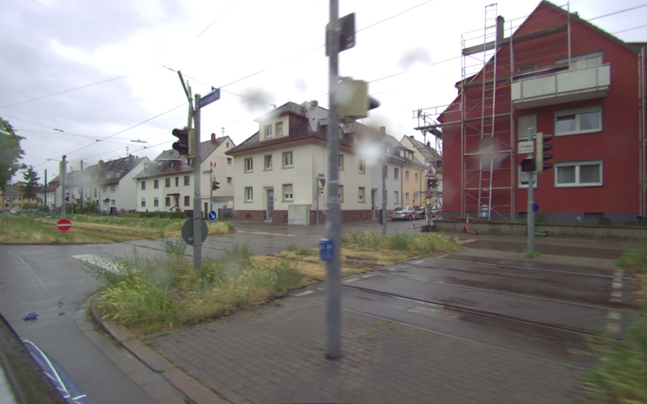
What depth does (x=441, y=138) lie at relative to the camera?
2507cm

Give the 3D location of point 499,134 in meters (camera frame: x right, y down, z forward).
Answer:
(10.57, -3.77, 19.65)

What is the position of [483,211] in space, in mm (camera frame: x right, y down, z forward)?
(8999, 551, 18293)

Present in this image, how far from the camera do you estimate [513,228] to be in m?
17.1

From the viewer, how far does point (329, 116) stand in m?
3.31

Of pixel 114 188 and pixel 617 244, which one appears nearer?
pixel 617 244

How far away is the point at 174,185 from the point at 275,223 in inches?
1043

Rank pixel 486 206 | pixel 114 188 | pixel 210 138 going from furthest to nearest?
pixel 114 188 → pixel 210 138 → pixel 486 206

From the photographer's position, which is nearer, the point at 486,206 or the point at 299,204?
the point at 486,206

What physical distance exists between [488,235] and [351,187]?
15.6 meters

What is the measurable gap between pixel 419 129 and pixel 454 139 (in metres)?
2.25

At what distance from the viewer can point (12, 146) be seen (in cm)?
2140

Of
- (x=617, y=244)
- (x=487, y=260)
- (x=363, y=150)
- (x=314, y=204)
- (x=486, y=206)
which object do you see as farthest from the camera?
(x=363, y=150)

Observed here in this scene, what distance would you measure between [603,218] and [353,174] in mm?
19035

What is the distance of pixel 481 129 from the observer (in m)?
20.2

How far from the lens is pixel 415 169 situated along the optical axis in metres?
45.0

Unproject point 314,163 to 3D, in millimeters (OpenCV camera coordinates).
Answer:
(-328, -2888, 26950)

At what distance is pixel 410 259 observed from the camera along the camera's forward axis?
9.71m

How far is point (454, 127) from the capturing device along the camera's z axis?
835 inches

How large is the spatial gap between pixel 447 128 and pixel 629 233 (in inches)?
414

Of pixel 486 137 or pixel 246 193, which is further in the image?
pixel 246 193

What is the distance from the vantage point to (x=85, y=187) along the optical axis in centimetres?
7644

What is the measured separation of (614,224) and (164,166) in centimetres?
5378
